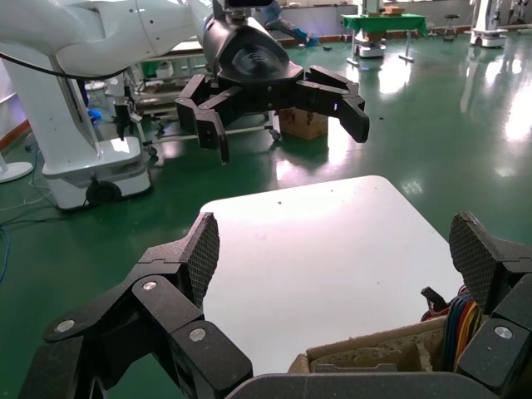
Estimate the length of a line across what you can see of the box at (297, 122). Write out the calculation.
Real size: about 41.8 cm
Edges: (279, 118), (328, 130)
Size in the image = sqrt((328 - 279)^2 + (130 - 118)^2) = 50 px
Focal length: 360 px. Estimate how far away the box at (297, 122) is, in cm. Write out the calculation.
Distance = focal length * real size / size in the image = 360 * 41.8 / 50 = 301.0 cm
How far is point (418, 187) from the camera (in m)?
2.335
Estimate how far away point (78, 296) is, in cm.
161.6
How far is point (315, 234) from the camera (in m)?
0.914
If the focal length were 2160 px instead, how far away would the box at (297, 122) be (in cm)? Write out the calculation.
Distance = focal length * real size / size in the image = 2160 * 41.8 / 50 = 1805.8 cm
